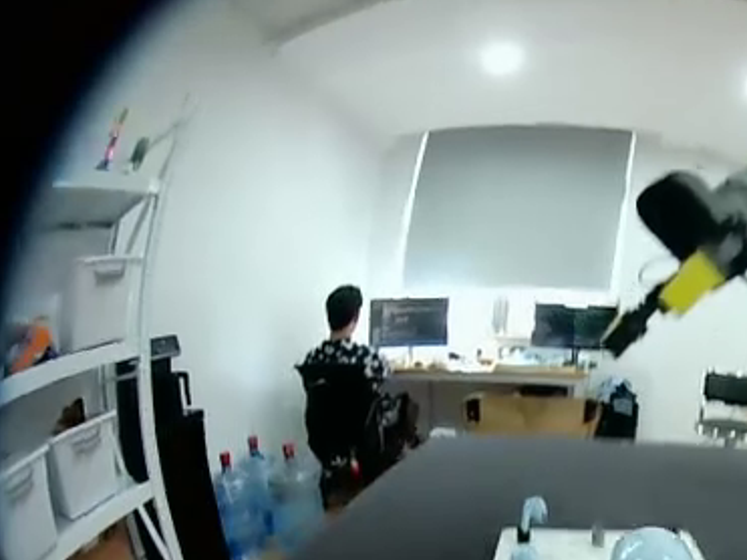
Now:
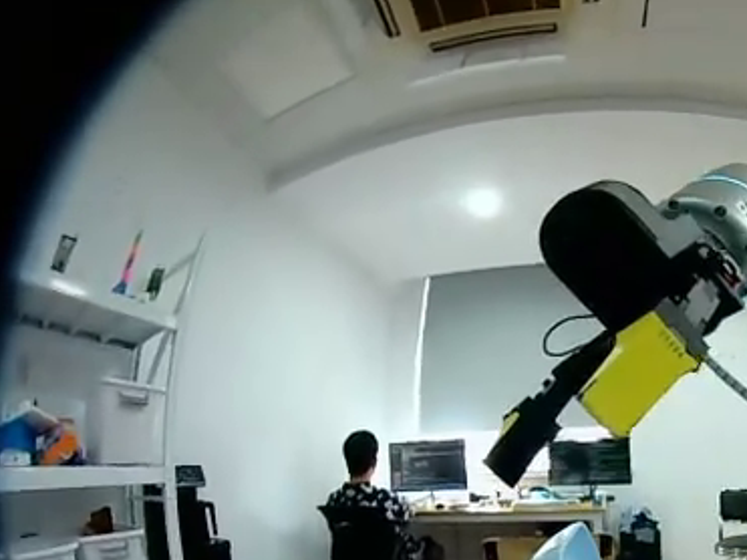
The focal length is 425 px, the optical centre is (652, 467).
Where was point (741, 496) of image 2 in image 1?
[727, 381]
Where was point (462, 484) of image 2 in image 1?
[441, 340]
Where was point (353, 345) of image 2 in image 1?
[341, 201]
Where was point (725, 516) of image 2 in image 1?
[708, 397]
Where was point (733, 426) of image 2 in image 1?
[725, 309]
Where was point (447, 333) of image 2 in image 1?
[443, 189]
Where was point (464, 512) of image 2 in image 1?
[442, 370]
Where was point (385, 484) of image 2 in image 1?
[365, 340]
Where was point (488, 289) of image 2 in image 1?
[489, 147]
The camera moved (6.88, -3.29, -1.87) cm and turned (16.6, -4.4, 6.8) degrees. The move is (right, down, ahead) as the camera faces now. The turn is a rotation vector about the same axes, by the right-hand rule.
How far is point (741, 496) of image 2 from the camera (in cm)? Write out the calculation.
Same point in image 1: (727, 381)
Lens distortion: small
With the camera's turn undone = (727, 381) rotated by (-16.6, 4.4, -6.8) degrees = (756, 495)
Disparity in x = 756 - 741 = 15 px
Pixels from centre = 756 - 652 = 104 px
Depth = (focal length * move right - pixels from centre * move ahead) / disparity = (425 * 6.88 - 104 * (-1.87)) / 15 = (2924 - (-194.48)) / 15 = 3118.48 / 15 = 207.9 cm
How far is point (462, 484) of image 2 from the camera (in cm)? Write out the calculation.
Same point in image 1: (441, 340)
Lens distortion: too large to triangulate
Depth by eye ≈ 257.7 cm
